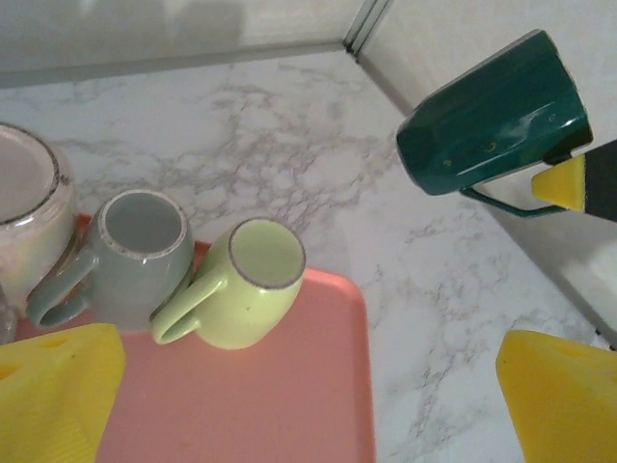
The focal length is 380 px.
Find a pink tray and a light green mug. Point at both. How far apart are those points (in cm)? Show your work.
Pink tray: pixel (285, 399), depth: about 31.7 cm
Light green mug: pixel (247, 282), depth: about 24.4 cm
Gap in the image plane: about 11.1 cm
Depth gap = 31.7 - 24.4 = 7.3 cm
Straight-line distance = sqrt(gap in the image plane^2 + depth gap^2) = sqrt(11.1^2 + 7.3^2) = 13.3 cm
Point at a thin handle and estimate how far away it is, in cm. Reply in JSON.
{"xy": [172, 318], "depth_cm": 25.8}
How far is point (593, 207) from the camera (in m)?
0.22
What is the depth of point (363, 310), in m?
0.39
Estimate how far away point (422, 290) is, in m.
0.45
